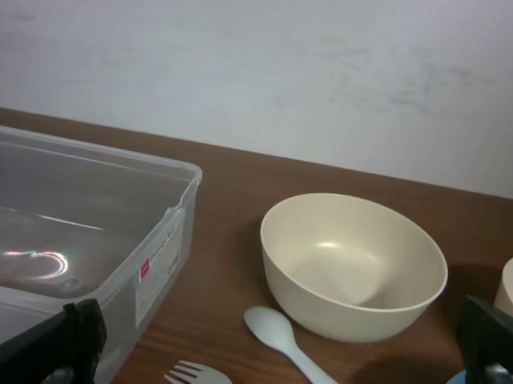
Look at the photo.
Operator: how much do we shift the wrist sideways to center the fingers on the container @ 64,212
[cm] Roughly is fine.
Robot: left: 23 centimetres
Operator: how much do we shift the wrist sideways to center the fingers on the cream bowl @ 356,270
[cm] Roughly is fine.
Robot: right: 9 centimetres
Operator: How far are the tips of the gripper jaws from the spoon @ 268,324 in cm? Roughly is fine.
Robot: 21 centimetres
